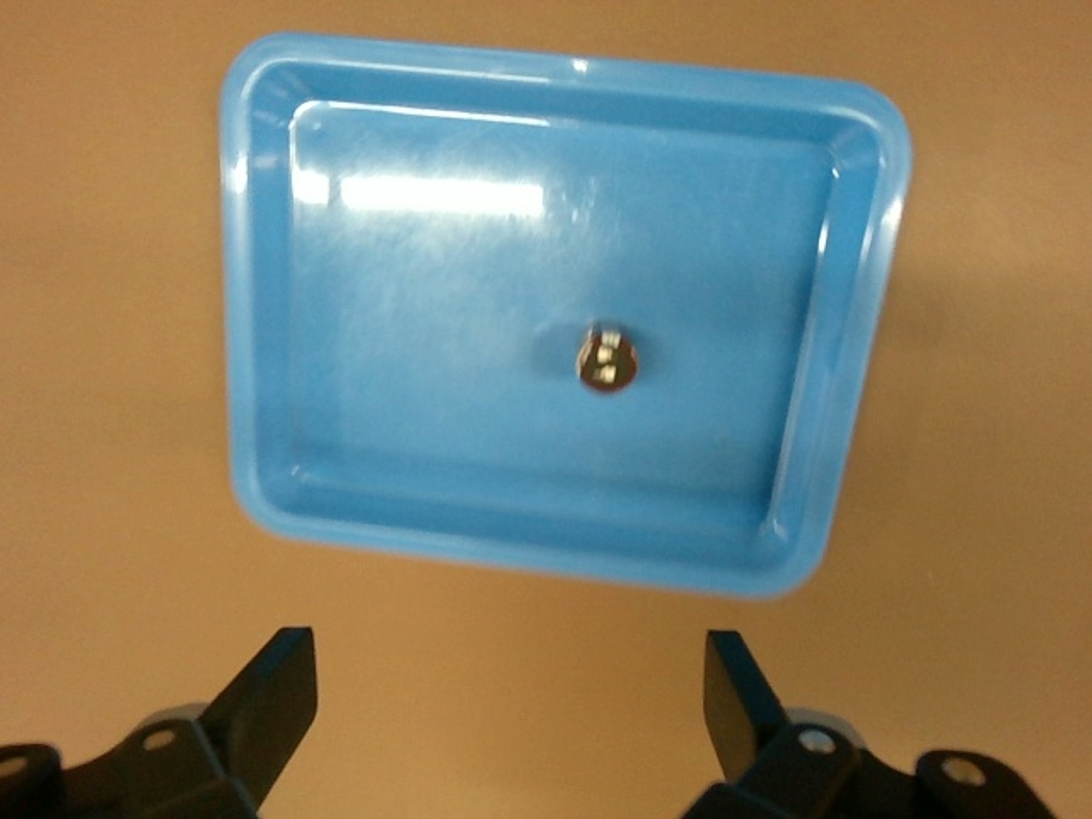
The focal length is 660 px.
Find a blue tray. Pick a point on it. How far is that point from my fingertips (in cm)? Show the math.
Where the fingertips would meet: at (509, 666), depth ≈ 16.4 cm
Blue tray: at (441, 212), depth ≈ 35.2 cm
Forward = object depth - fingertip depth = 35.2 - 16.4 = 18.8 cm
Right of the fingertips ≈ -4.9 cm
Down from the fingertips ≈ -17.1 cm
Straight-line distance = √(forward² + right² + down²) = √(18.8² + (-4.9)² + (-17.1)²) = 25.9 cm
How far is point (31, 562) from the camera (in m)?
0.43
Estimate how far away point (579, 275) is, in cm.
35.6
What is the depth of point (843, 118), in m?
0.30
